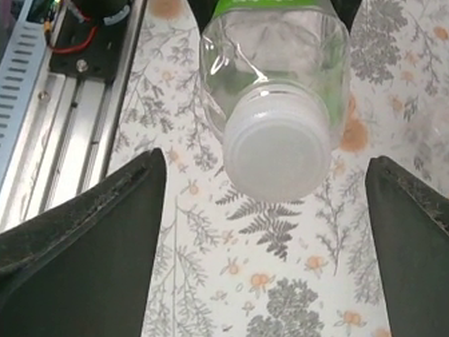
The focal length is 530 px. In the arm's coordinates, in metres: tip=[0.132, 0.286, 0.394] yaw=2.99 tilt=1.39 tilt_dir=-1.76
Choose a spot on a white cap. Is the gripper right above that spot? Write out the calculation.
White cap: pixel (278, 129)
Where the gripper would land: (262, 172)
Offset right in the image ~ 0.002 m
Offset up in the image ~ 0.009 m
Image right, in the arm's axes = (cos(yaw), sin(yaw)) = (cos(2.99), sin(2.99)) = (-0.989, 0.151)
Image up, in the arm's axes = (-sin(yaw), cos(yaw)) = (-0.151, -0.989)
Move = offset right * image right + offset up * image up = 0.002 * (-0.989, 0.151) + 0.009 * (-0.151, -0.989) = (-0.003, -0.009) m
New position = tip + move = (0.132, 0.286) + (-0.003, -0.009) = (0.129, 0.277) m
Length of the move = sqrt((-0.003)**2 + (-0.009)**2) = 0.009 m
Lined up (within 0.02 m)? 0.009 < 0.02, so yes
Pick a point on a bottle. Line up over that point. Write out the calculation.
Bottle: pixel (275, 40)
Where the gripper would land: (262, 172)
Offset right in the image ~ 0.007 m
Offset up in the image ~ 0.057 m
Image right, in the arm's axes = (cos(yaw), sin(yaw)) = (cos(2.99), sin(2.99)) = (-0.989, 0.151)
Image up, in the arm's axes = (-sin(yaw), cos(yaw)) = (-0.151, -0.989)
Move = offset right * image right + offset up * image up = 0.007 * (-0.989, 0.151) + 0.057 * (-0.151, -0.989) = (-0.016, -0.055) m
New position = tip + move = (0.132, 0.286) + (-0.016, -0.055) = (0.116, 0.231) m
Length of the move = sqrt((-0.016)**2 + (-0.055)**2) = 0.057 m
Lined up already (within 0.02 m)? 0.057 >= 0.02, so no
